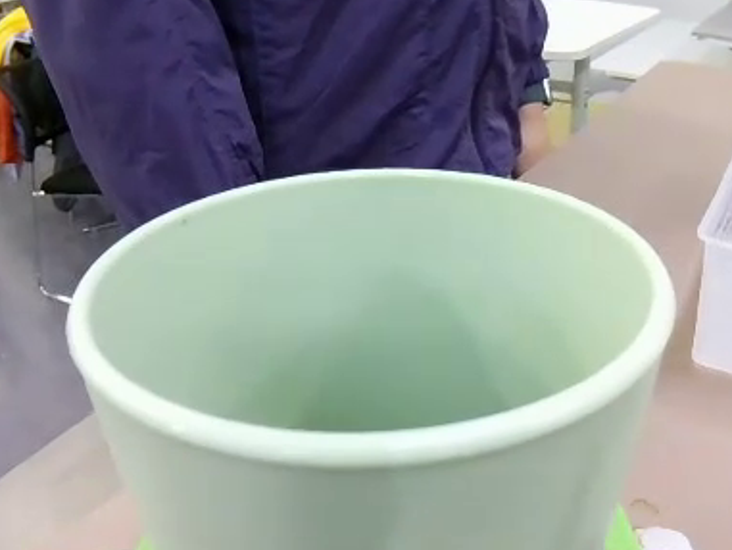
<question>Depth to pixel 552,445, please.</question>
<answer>~65 mm.</answer>
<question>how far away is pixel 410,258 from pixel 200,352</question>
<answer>~41 mm.</answer>
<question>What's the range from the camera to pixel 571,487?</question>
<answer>~71 mm.</answer>
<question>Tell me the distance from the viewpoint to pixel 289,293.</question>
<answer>~127 mm.</answer>
